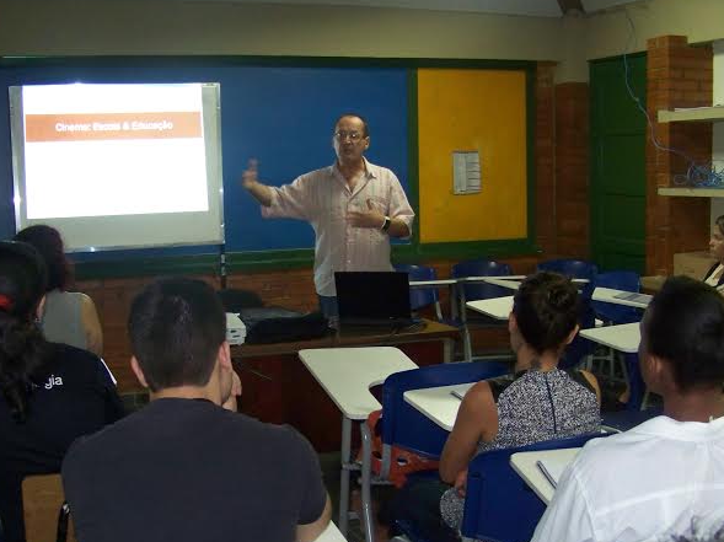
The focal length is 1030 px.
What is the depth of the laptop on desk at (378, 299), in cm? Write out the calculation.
Edges: (335, 299), (410, 299)
True size ≈ 35.7 cm
Apparent size = 410 - 335 = 75 px
Distance = focal length * true size / apparent size = 1030 * 35.7 / 75 = 490.3 cm
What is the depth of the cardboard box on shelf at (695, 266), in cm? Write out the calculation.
Edges: (672, 263), (713, 263)
True size ≈ 26.7 cm
Apparent size = 713 - 672 = 41 px
Distance = focal length * true size / apparent size = 1030 * 26.7 / 41 = 670.8 cm
